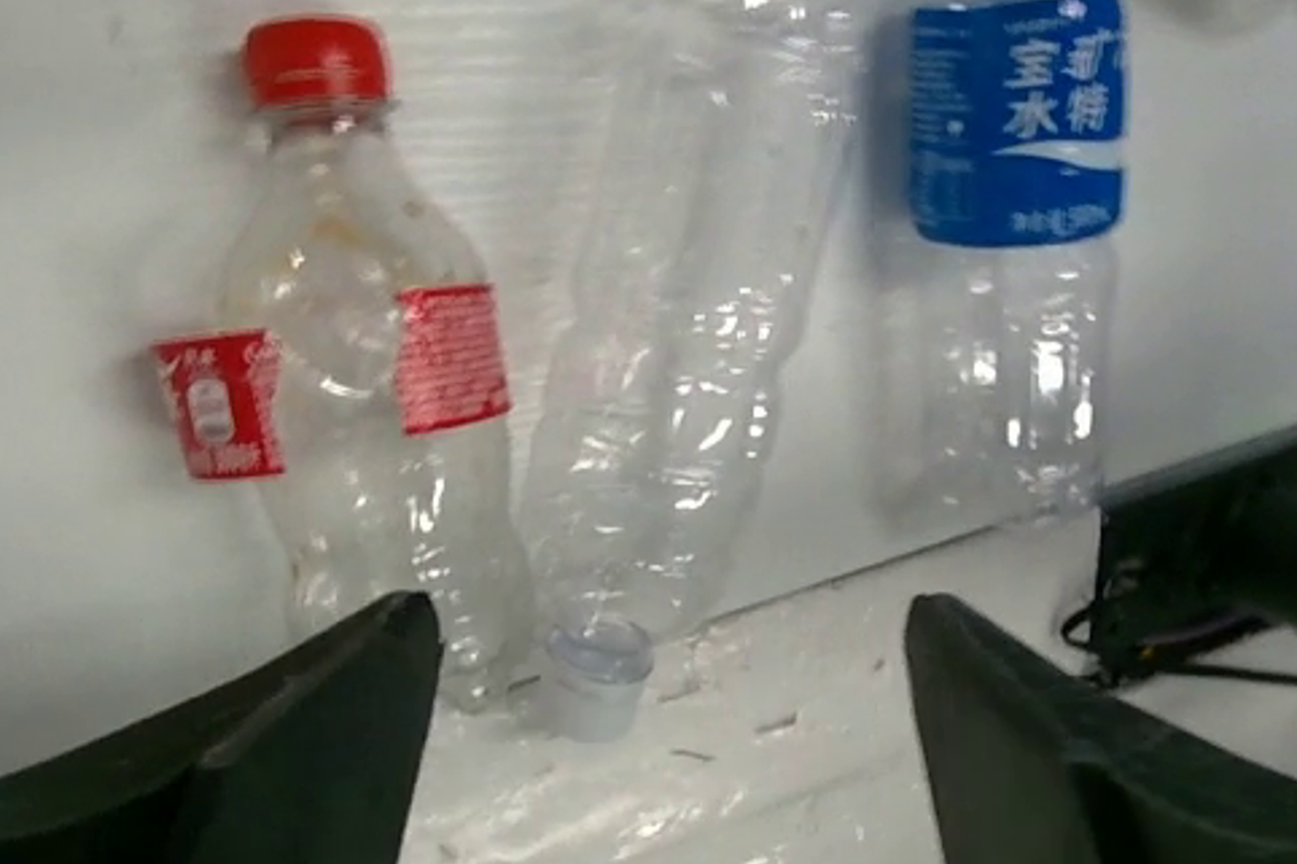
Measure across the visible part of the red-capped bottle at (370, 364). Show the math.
Physical size: about 7.2 cm
Edges: (165, 394), (501, 346)
Apparent size = sqrt((501 - 165)^2 + (394 - 346)^2) = 339 px
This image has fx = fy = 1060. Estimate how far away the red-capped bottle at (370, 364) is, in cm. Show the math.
Depth = focal length * physical size / apparent size = 1060 * 7.2 / 339 = 22.5 cm
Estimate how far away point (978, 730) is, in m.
0.113
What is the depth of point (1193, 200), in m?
0.426
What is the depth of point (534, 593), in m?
0.309
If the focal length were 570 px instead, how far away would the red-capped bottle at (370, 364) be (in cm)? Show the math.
Depth = focal length * physical size / apparent size = 570 * 7.2 / 339 = 12.1 cm
